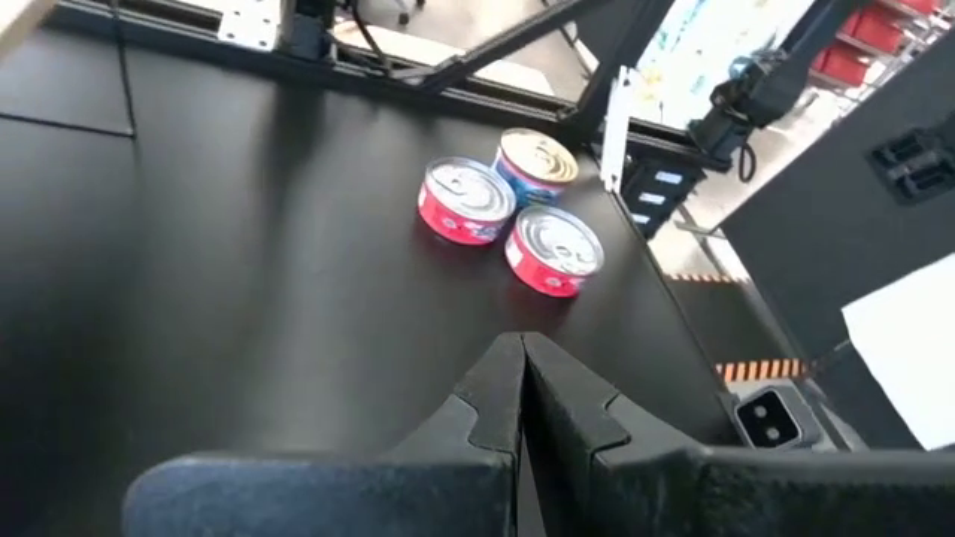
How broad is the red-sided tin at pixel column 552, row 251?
77mm
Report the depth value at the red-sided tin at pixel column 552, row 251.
424mm
